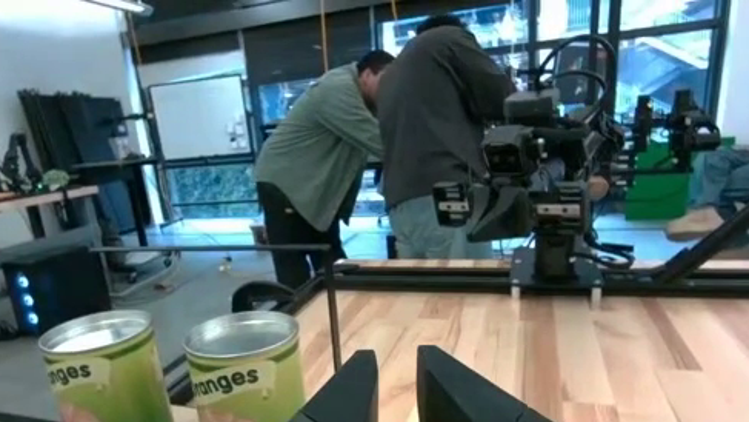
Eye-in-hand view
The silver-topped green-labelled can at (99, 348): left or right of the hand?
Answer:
Left, I think.
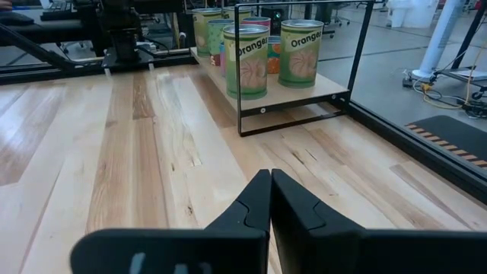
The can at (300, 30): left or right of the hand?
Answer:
Right, I think.
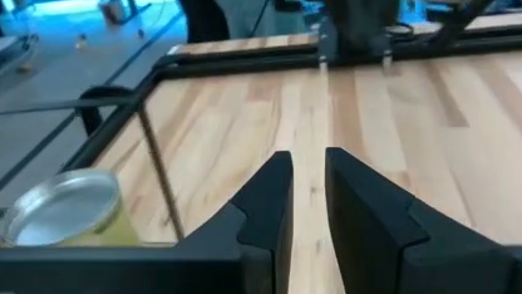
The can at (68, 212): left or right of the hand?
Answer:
Left, I think.
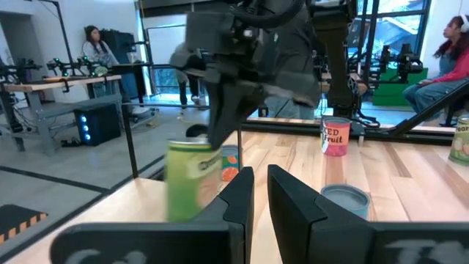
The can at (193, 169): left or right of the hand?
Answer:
Left, I think.
